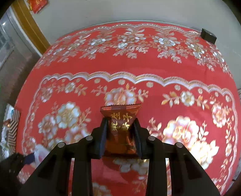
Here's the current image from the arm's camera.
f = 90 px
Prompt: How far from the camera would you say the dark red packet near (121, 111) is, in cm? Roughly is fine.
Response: 11 cm

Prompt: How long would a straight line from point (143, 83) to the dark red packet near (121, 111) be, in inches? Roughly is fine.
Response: 3 in

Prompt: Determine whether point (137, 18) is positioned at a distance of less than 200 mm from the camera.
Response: no

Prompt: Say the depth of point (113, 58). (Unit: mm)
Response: 202 mm

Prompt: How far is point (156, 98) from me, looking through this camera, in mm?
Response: 143 mm

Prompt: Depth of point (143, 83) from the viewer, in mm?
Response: 160 mm

